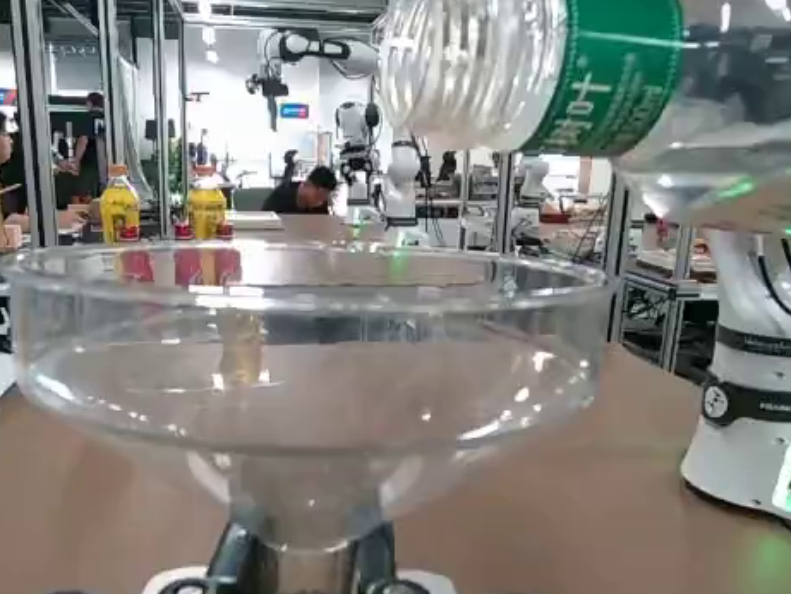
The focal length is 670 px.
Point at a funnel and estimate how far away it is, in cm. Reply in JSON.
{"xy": [325, 383], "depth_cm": 10.1}
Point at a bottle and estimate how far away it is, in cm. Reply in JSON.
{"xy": [730, 74], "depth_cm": 22.6}
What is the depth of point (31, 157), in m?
1.239
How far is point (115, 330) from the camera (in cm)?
10.1
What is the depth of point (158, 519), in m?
0.733
